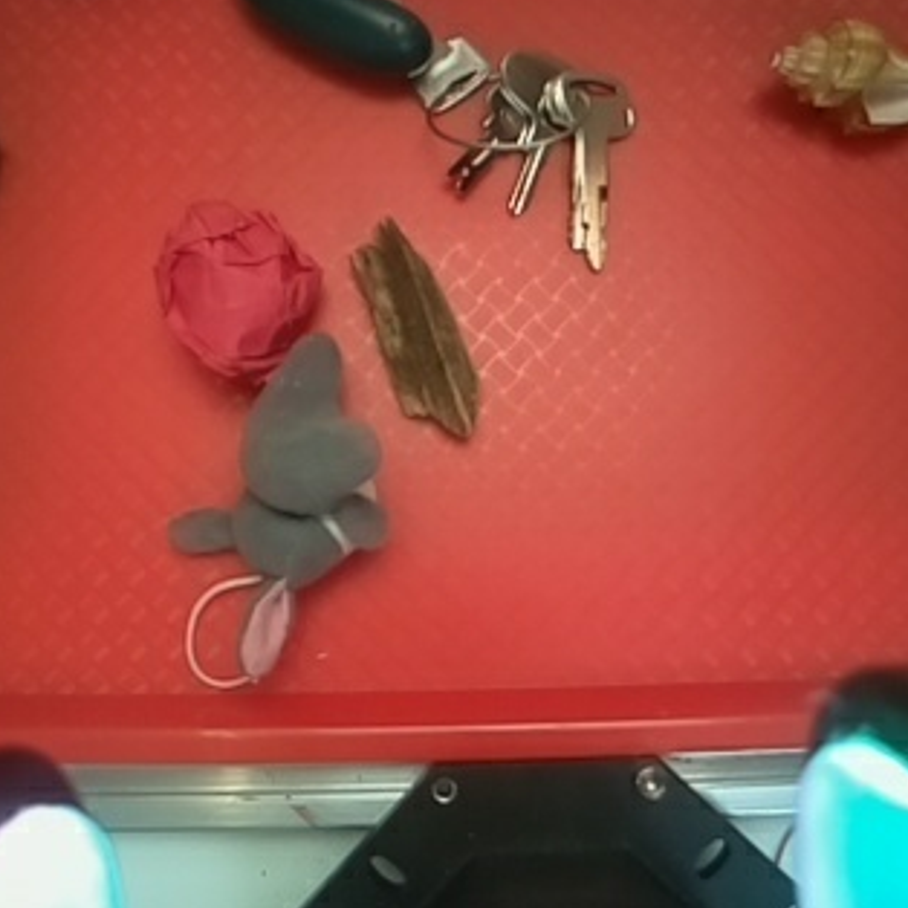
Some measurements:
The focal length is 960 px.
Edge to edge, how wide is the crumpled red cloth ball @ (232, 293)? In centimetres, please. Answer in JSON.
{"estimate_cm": 4.8}

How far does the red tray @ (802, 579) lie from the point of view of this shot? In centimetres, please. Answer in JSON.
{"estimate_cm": 29.5}

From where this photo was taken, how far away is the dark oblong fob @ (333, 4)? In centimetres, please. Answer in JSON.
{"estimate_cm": 29.2}

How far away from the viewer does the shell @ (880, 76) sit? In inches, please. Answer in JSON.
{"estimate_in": 11.4}

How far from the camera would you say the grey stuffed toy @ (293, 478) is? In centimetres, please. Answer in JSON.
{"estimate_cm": 27.3}

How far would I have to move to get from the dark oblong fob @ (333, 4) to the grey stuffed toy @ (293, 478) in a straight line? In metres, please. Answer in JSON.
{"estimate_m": 0.149}

